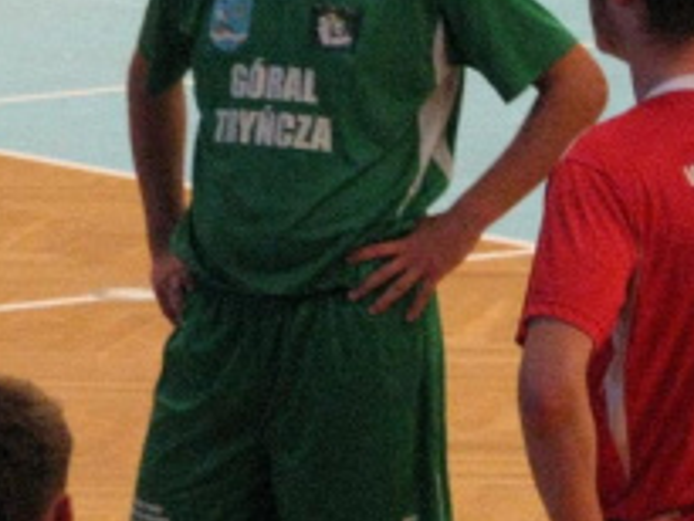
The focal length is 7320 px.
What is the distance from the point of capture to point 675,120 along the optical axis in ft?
29.6

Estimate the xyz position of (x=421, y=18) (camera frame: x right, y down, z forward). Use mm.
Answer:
(114, -370, 11193)

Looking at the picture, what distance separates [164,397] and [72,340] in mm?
6831

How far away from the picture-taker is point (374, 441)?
11121 mm

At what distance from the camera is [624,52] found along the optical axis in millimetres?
9295

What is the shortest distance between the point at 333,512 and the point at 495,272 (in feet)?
27.1

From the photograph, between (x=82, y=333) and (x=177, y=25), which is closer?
(x=177, y=25)

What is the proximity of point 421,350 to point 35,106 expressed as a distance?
12171 millimetres

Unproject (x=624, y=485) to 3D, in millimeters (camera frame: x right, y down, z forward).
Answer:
(346, 280, 9145)

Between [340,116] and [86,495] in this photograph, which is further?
[86,495]

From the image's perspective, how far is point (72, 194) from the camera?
834 inches

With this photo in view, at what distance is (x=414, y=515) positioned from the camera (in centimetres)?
1130

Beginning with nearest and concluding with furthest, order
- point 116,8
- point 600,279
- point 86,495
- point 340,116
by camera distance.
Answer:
1. point 600,279
2. point 340,116
3. point 86,495
4. point 116,8

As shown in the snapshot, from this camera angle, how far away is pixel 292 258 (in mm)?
11098

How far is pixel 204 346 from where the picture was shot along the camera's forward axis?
1125 centimetres

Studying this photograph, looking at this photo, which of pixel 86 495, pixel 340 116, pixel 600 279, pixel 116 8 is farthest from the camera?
pixel 116 8

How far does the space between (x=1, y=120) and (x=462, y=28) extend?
1193 centimetres

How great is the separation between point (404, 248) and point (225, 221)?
283 mm

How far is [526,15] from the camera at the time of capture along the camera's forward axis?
1125cm

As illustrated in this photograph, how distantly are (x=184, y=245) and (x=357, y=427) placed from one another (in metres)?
0.48

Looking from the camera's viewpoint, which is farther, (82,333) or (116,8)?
(116,8)

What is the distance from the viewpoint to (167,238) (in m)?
11.9

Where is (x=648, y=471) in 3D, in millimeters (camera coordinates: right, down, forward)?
(374, 263, 9115)
